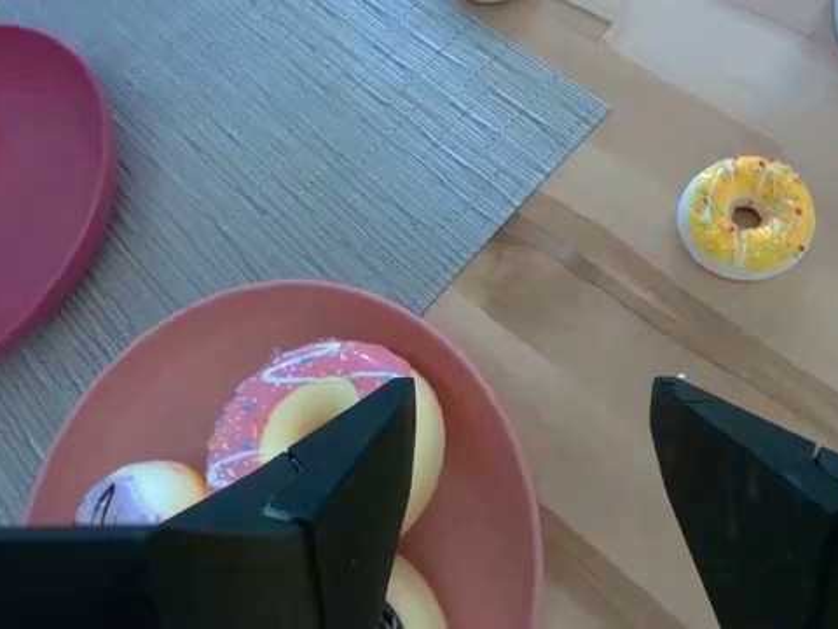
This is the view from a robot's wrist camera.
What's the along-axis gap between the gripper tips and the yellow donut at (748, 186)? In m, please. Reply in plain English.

The forward distance from the fingertips along the tool axis to the yellow donut at (748, 186) is 0.12 m.

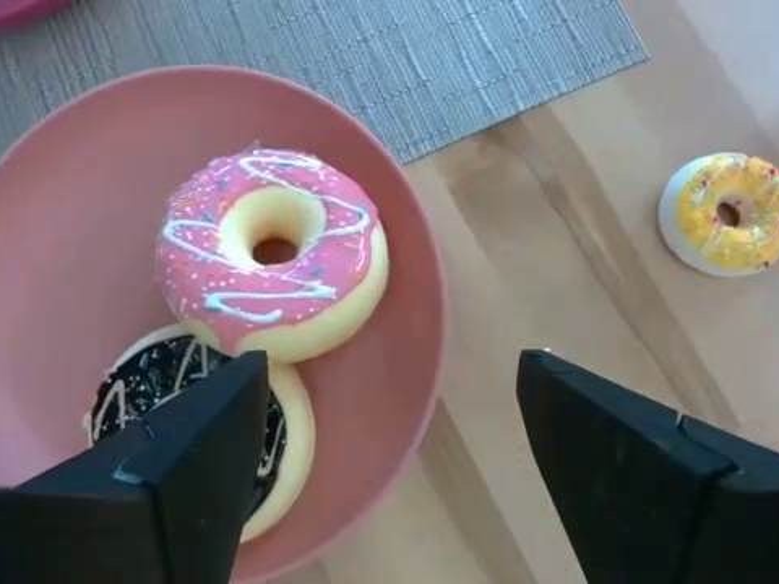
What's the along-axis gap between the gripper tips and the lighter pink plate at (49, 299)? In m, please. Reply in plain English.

The forward distance from the fingertips along the tool axis to the lighter pink plate at (49, 299) is 0.11 m.

